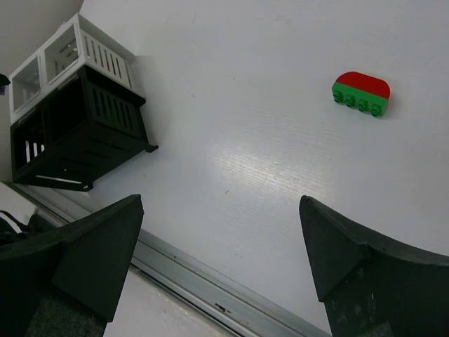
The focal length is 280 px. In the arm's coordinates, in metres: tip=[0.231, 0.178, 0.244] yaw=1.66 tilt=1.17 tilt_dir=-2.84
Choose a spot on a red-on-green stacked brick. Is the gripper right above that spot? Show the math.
Red-on-green stacked brick: pixel (360, 93)
Spot straight below the gripper: (308, 222)
Error right in the picture: about 0.076 m
Error up in the picture: about 0.144 m
Picture right, in the arm's axes = (cos(yaw), sin(yaw)) = (cos(1.66), sin(1.66)) = (-0.089, 0.996)
Picture up, in the arm's axes = (-sin(yaw), cos(yaw)) = (-0.996, -0.089)
Move = error right * picture right + error up * picture up = 0.076 * (-0.089, 0.996) + 0.144 * (-0.996, -0.089) = (-0.150, 0.063) m
Goal = tip + move = (0.231, 0.178) + (-0.150, 0.063) = (0.081, 0.241) m
Distance to move = sqrt((-0.150)^2 + 0.063^2) = 0.163 m
Lined up (within 0.02 m)? 0.163 >= 0.02, so no
